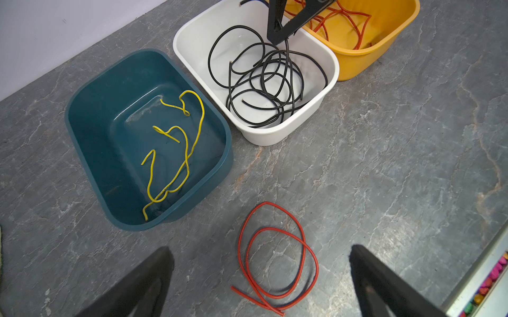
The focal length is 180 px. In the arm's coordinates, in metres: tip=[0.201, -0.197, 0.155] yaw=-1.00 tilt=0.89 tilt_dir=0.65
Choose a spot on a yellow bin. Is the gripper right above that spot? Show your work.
Yellow bin: at (394, 13)
Spot straight below the gripper: (266, 249)
Offset right in the picture ≈ 0.220 m
Offset up in the picture ≈ 0.324 m
Picture right, in the arm's axes = (cos(yaw), sin(yaw)) = (cos(-1.00), sin(-1.00)) = (0.540, -0.841)
Picture up, in the arm's axes = (-sin(yaw), cos(yaw)) = (0.841, 0.540)
Move = offset right × picture right + offset up × picture up = 0.220 × (0.540, -0.841) + 0.324 × (0.841, 0.540) = (0.391, -0.010) m
New position = tip + move = (0.201, -0.197) + (0.391, -0.010) = (0.592, -0.207) m
Length of the move = √(0.391² + (-0.010)²) = 0.391 m
Lined up (within 0.02 m)? 0.391 ≥ 0.02, so no
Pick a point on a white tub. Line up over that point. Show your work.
White tub: at (196, 35)
Spot straight below the gripper: (266, 249)
Offset right in the picture ≈ -0.111 m
Offset up in the picture ≈ 0.314 m
Picture right, in the arm's axes = (cos(yaw), sin(yaw)) = (cos(-1.00), sin(-1.00)) = (0.540, -0.841)
Picture up, in the arm's axes = (-sin(yaw), cos(yaw)) = (0.841, 0.540)
Move = offset right × picture right + offset up × picture up = -0.111 × (0.540, -0.841) + 0.314 × (0.841, 0.540) = (0.204, 0.263) m
New position = tip + move = (0.201, -0.197) + (0.204, 0.263) = (0.405, 0.066) m
Length of the move = √(0.204² + 0.263²) = 0.333 m
Lined up to begin with (within 0.02 m)? 0.333 ≥ 0.02, so no
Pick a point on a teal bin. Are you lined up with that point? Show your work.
Teal bin: at (115, 108)
Spot straight below the gripper: (266, 249)
Offset right in the picture ≈ -0.254 m
Offset up in the picture ≈ 0.205 m
Picture right, in the arm's axes = (cos(yaw), sin(yaw)) = (cos(-1.00), sin(-1.00)) = (0.540, -0.841)
Picture up, in the arm's axes = (-sin(yaw), cos(yaw)) = (0.841, 0.540)
Move = offset right × picture right + offset up × picture up = -0.254 × (0.540, -0.841) + 0.205 × (0.841, 0.540) = (0.035, 0.324) m
New position = tip + move = (0.201, -0.197) + (0.035, 0.324) = (0.236, 0.127) m
Length of the move = √(0.035² + 0.324²) = 0.326 m
Lined up (within 0.02 m)? 0.326 ≥ 0.02, so no
